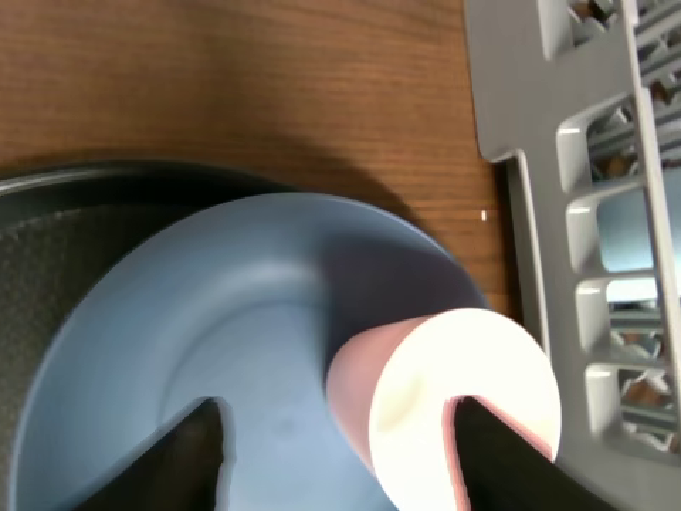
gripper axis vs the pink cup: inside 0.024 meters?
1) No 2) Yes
1)
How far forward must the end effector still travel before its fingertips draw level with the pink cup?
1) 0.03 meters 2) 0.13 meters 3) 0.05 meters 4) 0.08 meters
3)
